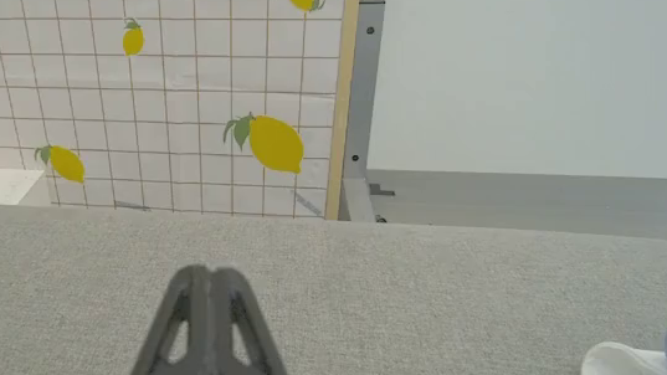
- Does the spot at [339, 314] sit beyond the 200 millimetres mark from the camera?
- Yep.
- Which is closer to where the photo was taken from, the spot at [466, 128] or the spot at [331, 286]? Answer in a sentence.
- Between the spot at [466, 128] and the spot at [331, 286], the one that comes first in depth is the spot at [331, 286].
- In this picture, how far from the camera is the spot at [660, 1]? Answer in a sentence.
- The camera is separated from the spot at [660, 1] by 1038 millimetres.
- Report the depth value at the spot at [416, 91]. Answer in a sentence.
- The range from the camera to the spot at [416, 91] is 1086 millimetres.
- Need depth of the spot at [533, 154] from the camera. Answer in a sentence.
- Along the camera's viewing axis, the spot at [533, 154] is 1149 millimetres out.
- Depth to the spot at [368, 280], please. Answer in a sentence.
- Along the camera's viewing axis, the spot at [368, 280] is 371 millimetres out.
